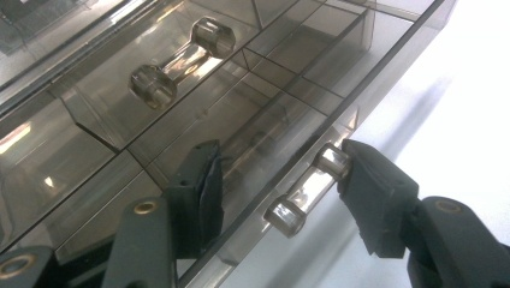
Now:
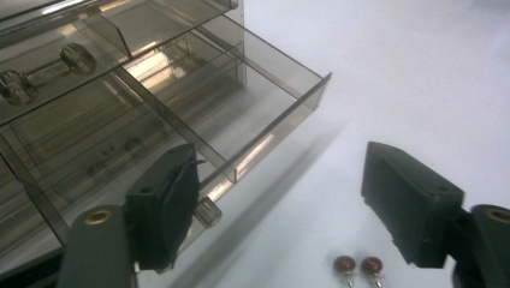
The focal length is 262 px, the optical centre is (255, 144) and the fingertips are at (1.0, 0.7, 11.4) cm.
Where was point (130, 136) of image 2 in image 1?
[254, 131]
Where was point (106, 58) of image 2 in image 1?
[242, 31]
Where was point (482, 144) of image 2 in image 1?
out of view
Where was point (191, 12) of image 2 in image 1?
out of view
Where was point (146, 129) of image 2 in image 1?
[269, 118]
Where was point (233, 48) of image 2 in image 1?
[367, 1]
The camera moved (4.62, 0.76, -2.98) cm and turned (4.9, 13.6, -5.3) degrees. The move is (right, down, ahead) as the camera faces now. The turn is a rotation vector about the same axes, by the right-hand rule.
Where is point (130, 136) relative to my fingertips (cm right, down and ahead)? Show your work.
Match in image 1: (254, 131)
Lens distortion: small
Corrected for the turn = (254, 131) rotated by (-4.9, -13.6, 5.3) degrees = (191, 150)
Shift in x = 191 - 130 = 61 px
Pixels from centre = 191 - 255 = -64 px
Depth = (focal length * move right - pixels from centre * move ahead) / shift = (262 * 4.62 - (-64) * (-2.98)) / 61 = (1210.44 - 190.72) / 61 = 1019.72 / 61 = 16.7 cm
Right of the camera = (x - centre x) * depth / focal length = (130 - 255) * 16.7 / 262 = -8.0 cm
Down from the camera = (y - centre y) * depth / focal length = (136 - 144) * 16.7 / 262 = -0.5 cm
Offset = (right, down, depth) - fingertips = (-8.0, -0.5, 16.7) - (1.0, 0.7, 11.4) = (-9.0, -1.2, 5.3) cm
If I closed now, would that point be between the fingertips? no
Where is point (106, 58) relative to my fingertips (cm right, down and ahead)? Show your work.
Match in image 1: (242, 31)
Lens distortion: small
Corrected for the turn = (242, 31) rotated by (-4.9, -13.6, 5.3) degrees = (189, 50)
Shift in x = 189 - 106 = 83 px
Pixels from centre = 189 - 255 = -66 px
Depth = (focal length * move right - pixels from centre * move ahead) / shift = (262 * 4.62 - (-66) * (-2.98)) / 83 = (1210.44 - 196.68) / 83 = 1013.76 / 83 = 12.2 cm
Right of the camera = (x - centre x) * depth / focal length = (106 - 255) * 12.2 / 262 = -6.9 cm
Down from the camera = (y - centre y) * depth / focal length = (58 - 144) * 12.2 / 262 = -4.0 cm
Offset = (right, down, depth) - fingertips = (-6.9, -4.0, 12.2) - (1.0, 0.7, 11.4) = (-7.9, -4.7, 0.8) cm
If I closed now, would that point be between the fingertips? no
